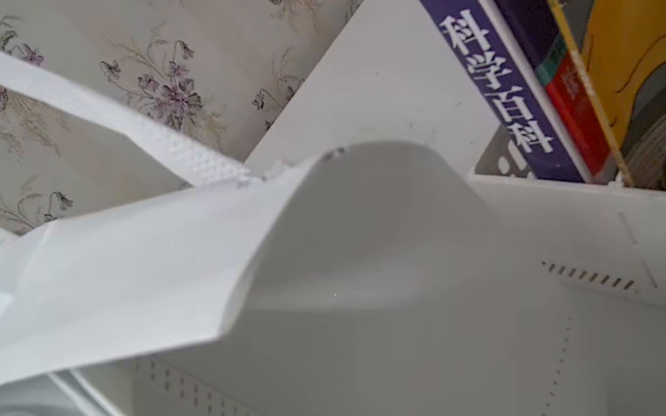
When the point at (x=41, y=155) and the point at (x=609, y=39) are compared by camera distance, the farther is the point at (x=41, y=155).
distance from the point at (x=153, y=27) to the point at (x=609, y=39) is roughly 59.4 centimeters
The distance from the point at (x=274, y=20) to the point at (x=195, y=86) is 14.1 centimeters.
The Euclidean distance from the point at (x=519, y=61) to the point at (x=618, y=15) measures 3.9 centimeters.
